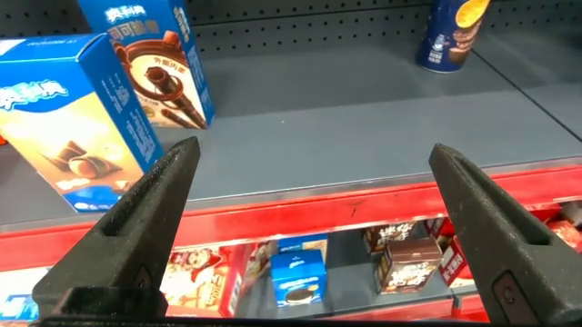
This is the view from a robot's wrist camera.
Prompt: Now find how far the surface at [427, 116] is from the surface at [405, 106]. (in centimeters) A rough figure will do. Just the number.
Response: 3

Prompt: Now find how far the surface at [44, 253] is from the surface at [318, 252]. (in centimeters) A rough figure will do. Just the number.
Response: 39

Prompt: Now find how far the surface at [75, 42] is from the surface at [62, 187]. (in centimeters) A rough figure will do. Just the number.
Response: 12

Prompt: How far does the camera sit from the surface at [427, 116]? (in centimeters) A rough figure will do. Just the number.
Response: 35

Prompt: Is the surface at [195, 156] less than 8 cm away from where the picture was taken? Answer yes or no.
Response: no

